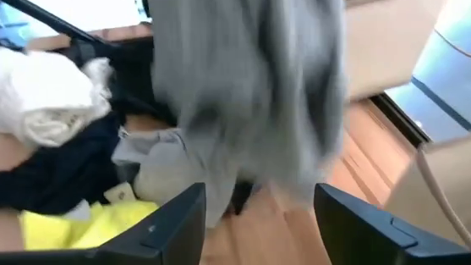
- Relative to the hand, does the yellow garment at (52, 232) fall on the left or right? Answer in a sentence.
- To reach the yellow garment at (52, 232), the hand has to go left.
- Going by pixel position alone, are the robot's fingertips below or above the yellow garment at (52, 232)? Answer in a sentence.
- In the image, the robot's fingertips are above the yellow garment at (52, 232).
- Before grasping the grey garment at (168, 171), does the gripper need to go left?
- Yes
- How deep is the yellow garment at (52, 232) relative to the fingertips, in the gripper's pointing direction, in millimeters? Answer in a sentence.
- Measured along the approach axis, the fingertips are short of the yellow garment at (52, 232) by 124 millimeters.
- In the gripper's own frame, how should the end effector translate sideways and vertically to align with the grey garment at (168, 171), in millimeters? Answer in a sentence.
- To line the gripper up with the grey garment at (168, 171) in its own frame, it should move 106 millimeters left and 97 millimeters down.
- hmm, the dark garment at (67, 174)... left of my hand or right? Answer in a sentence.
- To center on the dark garment at (67, 174), the arm must translate left.
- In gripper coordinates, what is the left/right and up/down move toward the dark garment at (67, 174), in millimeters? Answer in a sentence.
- Aligning the claw with the dark garment at (67, 174) in the end effector's frame takes 252 millimeters left and 111 millimeters down.
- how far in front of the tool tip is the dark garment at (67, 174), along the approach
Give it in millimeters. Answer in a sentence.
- Measured along the approach axis, the fingertips are short of the dark garment at (67, 174) by 239 millimeters.
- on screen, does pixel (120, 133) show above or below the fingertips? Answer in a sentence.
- Pixel (120, 133) appears above the fingertips in the image.
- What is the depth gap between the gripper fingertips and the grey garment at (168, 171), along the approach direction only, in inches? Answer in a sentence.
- The axial distance from the jaws to the grey garment at (168, 171) is 8.7 inches.
